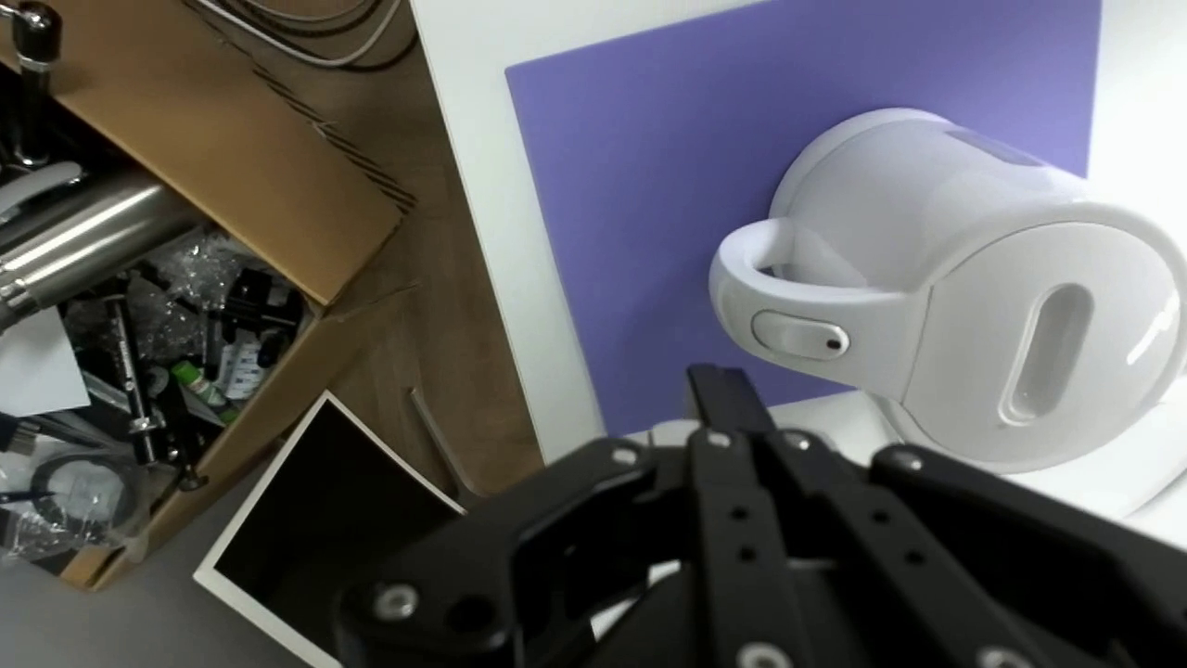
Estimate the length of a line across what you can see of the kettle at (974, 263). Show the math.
Actual size ≈ 12.1 cm
Opposite edges: (888, 420), (1033, 158)
Size in pixels = √((1033 - 888)² + (420 - 158)²) = 299 px
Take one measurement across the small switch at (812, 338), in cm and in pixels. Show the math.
Actual size ≈ 3.8 cm
Opposite edges: (752, 327), (848, 346)
Size in pixels = √((848 - 752)² + (346 - 327)²) = 98 px
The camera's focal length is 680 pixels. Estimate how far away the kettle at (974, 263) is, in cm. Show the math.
Distance from the camera = focal length · actual size / size in pixels = 680 · 12.1 / 299 = 27.5 cm
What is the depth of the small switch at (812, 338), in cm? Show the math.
Distance from the camera = focal length · actual size / size in pixels = 680 · 3.8 / 98 = 26.4 cm
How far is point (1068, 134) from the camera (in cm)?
40.3
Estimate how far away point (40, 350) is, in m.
0.748
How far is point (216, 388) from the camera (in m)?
0.949
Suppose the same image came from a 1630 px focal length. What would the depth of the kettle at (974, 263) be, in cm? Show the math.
Distance from the camera = focal length · actual size / size in pixels = 1630 · 12.1 / 299 = 66.0 cm
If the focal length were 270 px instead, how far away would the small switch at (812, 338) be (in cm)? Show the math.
Distance from the camera = focal length · actual size / size in pixels = 270 · 3.8 / 98 = 10.5 cm
